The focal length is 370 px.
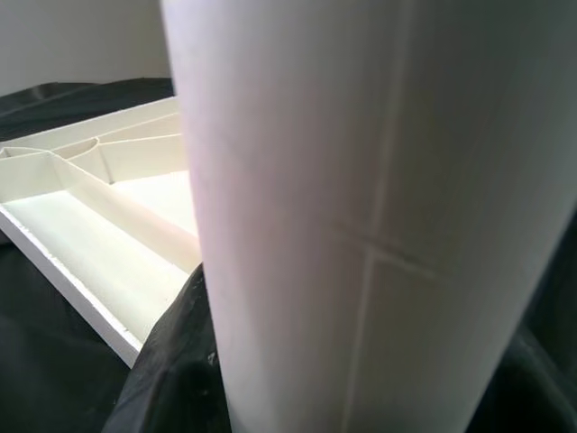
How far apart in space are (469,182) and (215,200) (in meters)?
0.04

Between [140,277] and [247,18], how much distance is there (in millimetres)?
161

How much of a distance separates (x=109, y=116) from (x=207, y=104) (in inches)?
10.97

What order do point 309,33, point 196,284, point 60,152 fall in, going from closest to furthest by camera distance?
point 309,33 < point 196,284 < point 60,152

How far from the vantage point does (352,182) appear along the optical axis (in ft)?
0.15

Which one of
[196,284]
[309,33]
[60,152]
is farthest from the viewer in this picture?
[60,152]

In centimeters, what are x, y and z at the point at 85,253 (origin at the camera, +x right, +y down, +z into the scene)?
(-11.0, 2.3, 19.6)

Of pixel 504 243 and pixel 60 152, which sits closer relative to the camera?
pixel 504 243

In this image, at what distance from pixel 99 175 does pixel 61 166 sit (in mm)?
24

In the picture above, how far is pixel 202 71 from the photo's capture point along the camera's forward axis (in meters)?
0.05

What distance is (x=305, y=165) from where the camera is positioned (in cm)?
4.8

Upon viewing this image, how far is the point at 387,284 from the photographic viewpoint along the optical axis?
52 mm

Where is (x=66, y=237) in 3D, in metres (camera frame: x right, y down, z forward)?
(-0.129, 0.015, 0.210)

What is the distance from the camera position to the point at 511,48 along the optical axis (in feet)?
0.13

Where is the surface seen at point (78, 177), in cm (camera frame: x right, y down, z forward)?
(-13.8, -2.3, 24.0)

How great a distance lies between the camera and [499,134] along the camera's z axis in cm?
4.4

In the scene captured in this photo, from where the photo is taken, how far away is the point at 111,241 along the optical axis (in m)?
0.21

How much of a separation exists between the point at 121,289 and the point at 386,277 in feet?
0.50

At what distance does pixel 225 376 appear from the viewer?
0.06 meters

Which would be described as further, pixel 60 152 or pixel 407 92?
pixel 60 152

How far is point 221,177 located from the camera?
5.5 centimetres

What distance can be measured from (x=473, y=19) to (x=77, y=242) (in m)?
0.22

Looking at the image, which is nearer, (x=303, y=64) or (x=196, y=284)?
(x=303, y=64)
